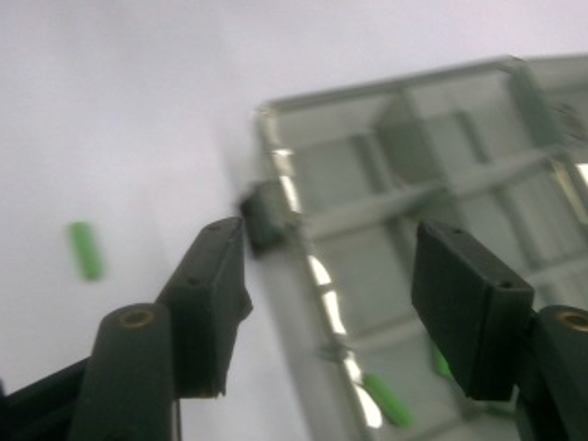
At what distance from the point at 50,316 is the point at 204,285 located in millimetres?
121

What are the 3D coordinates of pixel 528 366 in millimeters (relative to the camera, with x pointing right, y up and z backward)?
(40, -25, -68)

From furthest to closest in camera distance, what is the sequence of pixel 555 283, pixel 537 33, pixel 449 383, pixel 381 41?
pixel 537 33 → pixel 381 41 → pixel 555 283 → pixel 449 383

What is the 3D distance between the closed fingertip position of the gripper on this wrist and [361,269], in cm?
7.7

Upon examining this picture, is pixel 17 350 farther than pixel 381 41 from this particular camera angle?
No

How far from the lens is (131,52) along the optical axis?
0.647 ft

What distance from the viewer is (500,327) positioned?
2.76 inches

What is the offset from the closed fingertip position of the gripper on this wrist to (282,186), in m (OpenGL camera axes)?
(-0.013, 0.019, -0.035)

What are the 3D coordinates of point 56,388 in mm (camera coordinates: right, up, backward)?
(-37, -26, -62)

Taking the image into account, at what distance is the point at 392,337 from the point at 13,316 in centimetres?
15.6

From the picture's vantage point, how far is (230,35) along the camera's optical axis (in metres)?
0.210

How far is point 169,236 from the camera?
0.573ft

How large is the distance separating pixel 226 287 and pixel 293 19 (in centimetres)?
18.6

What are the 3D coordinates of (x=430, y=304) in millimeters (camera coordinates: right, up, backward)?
(31, -19, -90)

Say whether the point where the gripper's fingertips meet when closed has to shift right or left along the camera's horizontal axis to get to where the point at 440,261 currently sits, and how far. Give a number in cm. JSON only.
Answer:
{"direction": "right", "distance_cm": 2.3}

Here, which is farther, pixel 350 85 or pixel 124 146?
pixel 350 85

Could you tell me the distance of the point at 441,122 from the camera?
21.6cm

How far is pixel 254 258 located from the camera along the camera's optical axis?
0.174m

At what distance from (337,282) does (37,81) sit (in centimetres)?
16.7

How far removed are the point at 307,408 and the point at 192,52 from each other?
0.583 ft

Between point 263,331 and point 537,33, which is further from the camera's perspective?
point 537,33

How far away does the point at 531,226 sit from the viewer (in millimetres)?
206

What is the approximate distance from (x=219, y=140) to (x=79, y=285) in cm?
8.8

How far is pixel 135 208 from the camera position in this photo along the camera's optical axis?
0.576ft

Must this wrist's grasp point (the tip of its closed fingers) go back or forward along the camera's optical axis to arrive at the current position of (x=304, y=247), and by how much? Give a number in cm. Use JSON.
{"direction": "forward", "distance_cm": 2.9}

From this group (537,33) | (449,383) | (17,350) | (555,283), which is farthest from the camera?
(537,33)

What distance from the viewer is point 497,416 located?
0.168 metres
